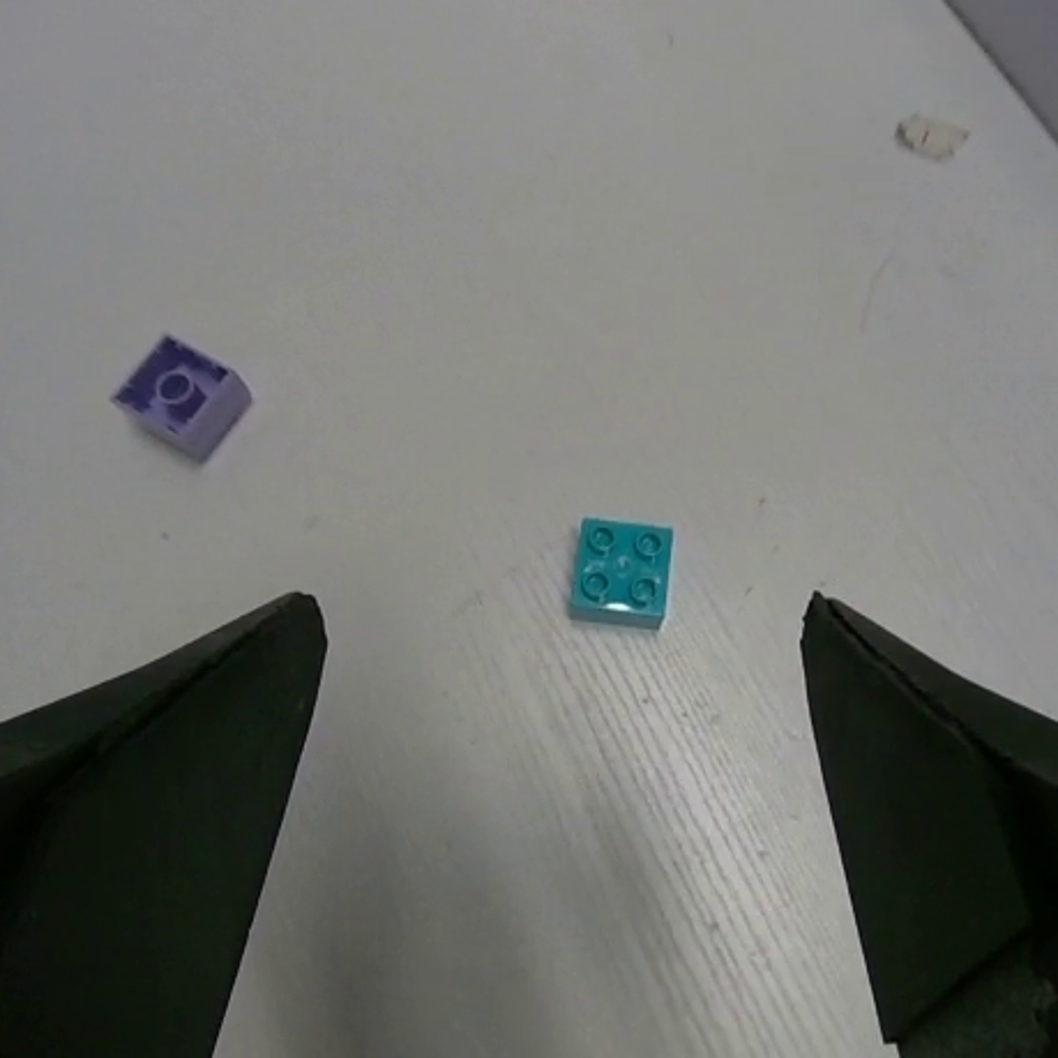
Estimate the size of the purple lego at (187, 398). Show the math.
Actual size ≈ 3.7 cm
Endpoints: (143, 363), (227, 431)
Size in pixels = √((227 - 143)² + (431 - 363)²) = 108 px
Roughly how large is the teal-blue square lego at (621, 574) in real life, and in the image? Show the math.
Actual size ≈ 3.4 cm
Endpoints: (615, 624), (628, 523)
Size in pixels = √((628 - 615)² + (624 - 523)²) = 102 px
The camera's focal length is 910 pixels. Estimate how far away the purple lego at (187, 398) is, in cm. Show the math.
Depth = focal length × actual size / size in pixels = 910 × 3.7 / 108 = 31.2 cm
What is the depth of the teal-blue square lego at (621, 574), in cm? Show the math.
Depth = focal length × actual size / size in pixels = 910 × 3.4 / 102 = 30.3 cm
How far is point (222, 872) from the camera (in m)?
0.111
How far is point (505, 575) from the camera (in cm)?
32.0
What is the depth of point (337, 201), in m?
0.371
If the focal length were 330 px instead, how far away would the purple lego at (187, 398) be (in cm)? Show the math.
Depth = focal length × actual size / size in pixels = 330 × 3.7 / 108 = 11.3 cm
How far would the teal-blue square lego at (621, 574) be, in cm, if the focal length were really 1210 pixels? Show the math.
Depth = focal length × actual size / size in pixels = 1210 × 3.4 / 102 = 40.3 cm
